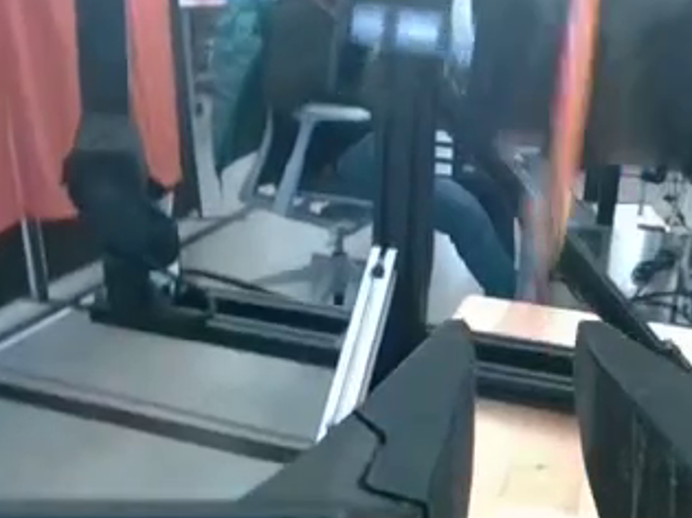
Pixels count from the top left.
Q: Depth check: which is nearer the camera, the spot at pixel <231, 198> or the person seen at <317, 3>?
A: the person seen at <317, 3>
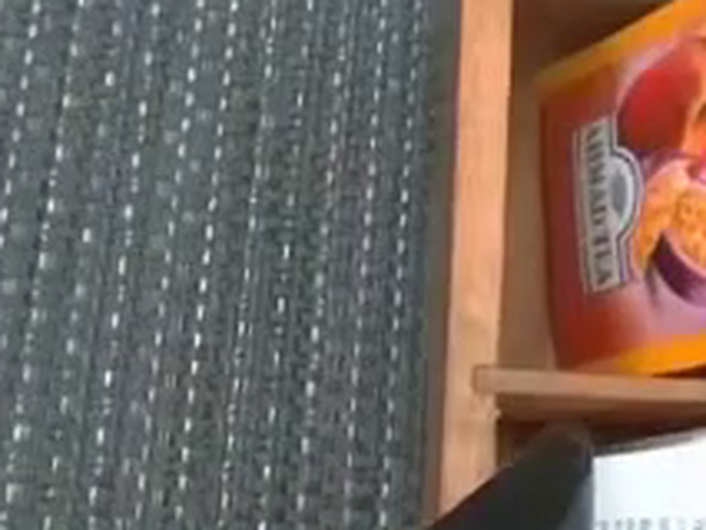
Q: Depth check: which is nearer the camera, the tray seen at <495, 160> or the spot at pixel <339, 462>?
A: the tray seen at <495, 160>
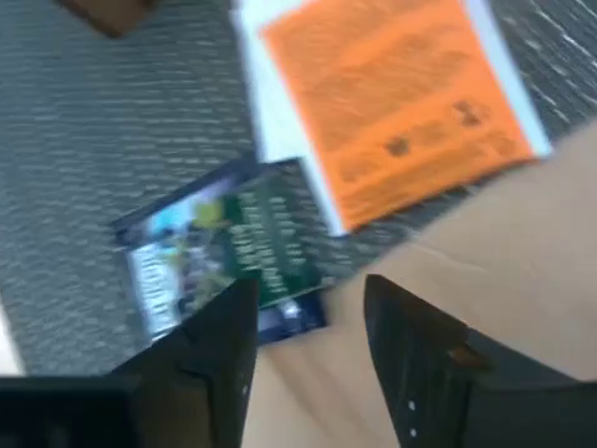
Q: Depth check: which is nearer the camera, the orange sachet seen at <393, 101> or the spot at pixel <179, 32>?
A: the orange sachet seen at <393, 101>
